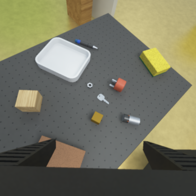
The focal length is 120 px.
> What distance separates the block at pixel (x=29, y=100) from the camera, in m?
0.324 metres
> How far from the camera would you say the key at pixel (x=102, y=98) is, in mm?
406 millimetres
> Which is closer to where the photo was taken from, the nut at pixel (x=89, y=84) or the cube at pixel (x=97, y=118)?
The cube
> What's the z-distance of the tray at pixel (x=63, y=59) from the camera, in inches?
17.6 inches
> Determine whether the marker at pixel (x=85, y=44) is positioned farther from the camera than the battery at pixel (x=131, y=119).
Yep
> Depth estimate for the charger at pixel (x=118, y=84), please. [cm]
39.3 centimetres
